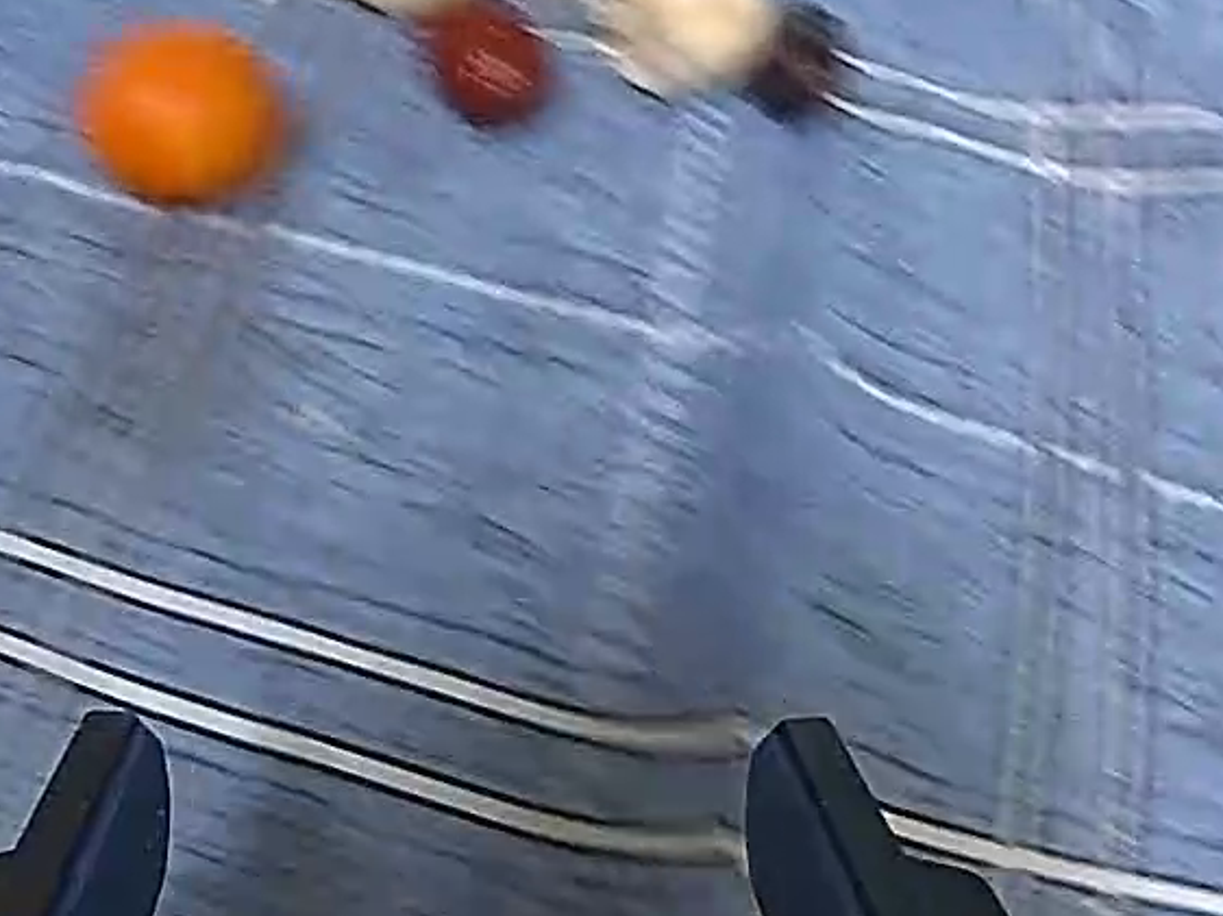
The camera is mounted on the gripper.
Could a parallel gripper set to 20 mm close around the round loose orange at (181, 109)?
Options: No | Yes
No
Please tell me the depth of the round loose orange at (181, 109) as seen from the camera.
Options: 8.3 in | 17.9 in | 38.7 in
8.3 in
